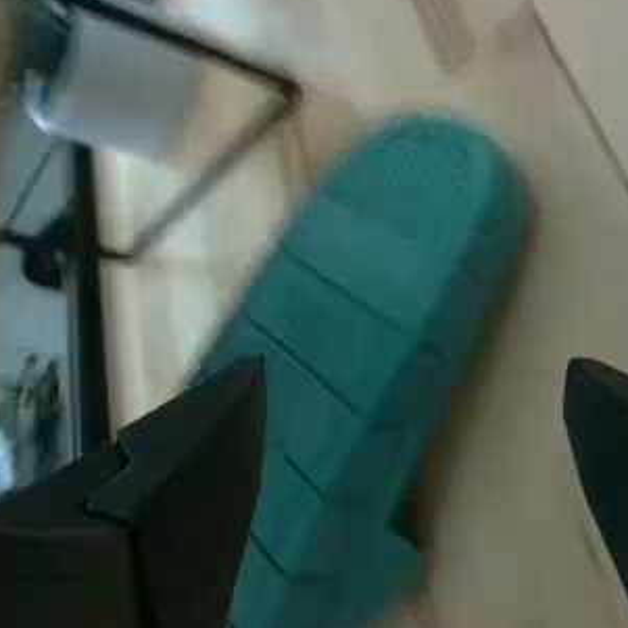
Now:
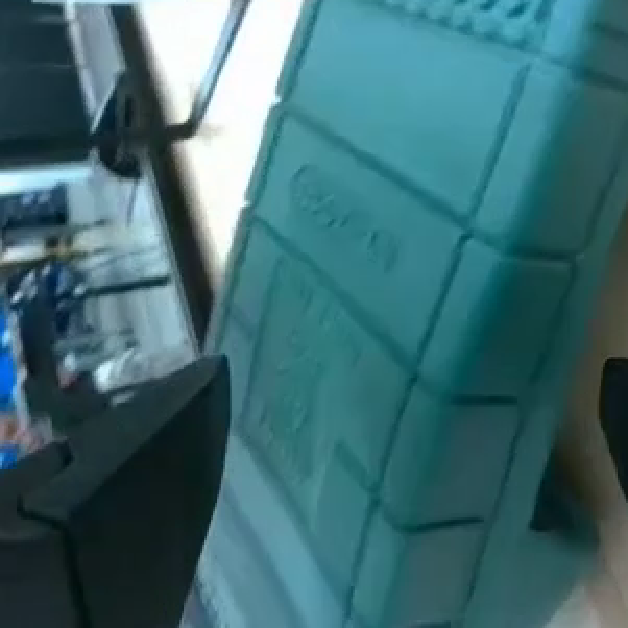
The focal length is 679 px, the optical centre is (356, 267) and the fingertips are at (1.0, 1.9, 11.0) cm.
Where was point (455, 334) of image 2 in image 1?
[381, 385]
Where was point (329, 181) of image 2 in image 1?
[309, 298]
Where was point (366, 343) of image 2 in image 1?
[321, 392]
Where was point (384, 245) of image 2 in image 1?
[340, 336]
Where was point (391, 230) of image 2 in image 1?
[347, 328]
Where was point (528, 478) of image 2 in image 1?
[394, 486]
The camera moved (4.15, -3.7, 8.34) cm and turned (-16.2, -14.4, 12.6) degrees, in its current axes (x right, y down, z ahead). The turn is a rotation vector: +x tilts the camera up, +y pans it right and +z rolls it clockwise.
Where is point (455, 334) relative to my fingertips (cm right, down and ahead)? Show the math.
In image 1: (381, 385)
Lens distortion: small
Without the rotation = (381, 385) rotated by (16.2, 14.4, -12.6) degrees = (561, 165)
Parallax in y = 165 - 334 = -169 px
Pixels from centre = 165 - 267 = -102 px
Depth = (focal length * move down - pixels from centre * move ahead) / parallax = (679 * (-3.7) - (-102) * 8.34) / (-169) = (-2512.3 - (-850.68)) / (-169) = -1661.62 / (-169) = 9.8 cm
Right of the camera = (x - centre x) * depth / focal length = (455 - 356) * 9.8 / 679 = 1.4 cm
Down from the camera = (y - centre y) * depth / focal length = (334 - 267) * 9.8 / 679 = 1.0 cm
Offset = (right, down, depth) - fingertips = (1.4, 1.0, 9.8) - (1.0, 1.9, 11.0) = (0.4, -0.9, -1.2) cm
Between the fingers? maybe
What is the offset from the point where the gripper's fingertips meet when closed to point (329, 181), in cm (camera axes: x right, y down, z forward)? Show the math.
In image 1: (309, 298)
Lens distortion: small
Without the rotation = (309, 298) rotated by (16.2, 14.4, -12.6) degrees = (468, 93)
Parallax in x = 468 - 329 = 139 px
Pixels from centre = 468 - 356 = 112 px
Depth = (focal length * move right - pixels from centre * move ahead) / parallax = (679 * 4.15 - 112 * 8.34) / 139 = (2817.85 - 934.08) / 139 = 1883.77 / 139 = 13.6 cm
Right of the camera = (x - centre x) * depth / focal length = (329 - 356) * 13.6 / 679 = -0.5 cm
Down from the camera = (y - centre y) * depth / focal length = (181 - 267) * 13.6 / 679 = -1.7 cm
Offset = (right, down, depth) - fingertips = (-0.5, -1.7, 13.6) - (1.0, 1.9, 11.0) = (-1.5, -3.6, 2.6) cm
Between the fingers? no
